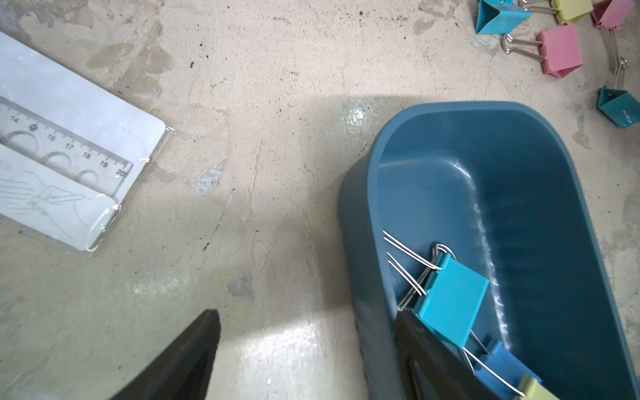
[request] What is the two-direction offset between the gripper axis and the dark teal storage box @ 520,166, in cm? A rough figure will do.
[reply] right: 16 centimetres; up: 3 centimetres
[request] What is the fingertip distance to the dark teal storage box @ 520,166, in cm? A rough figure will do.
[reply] 19 centimetres
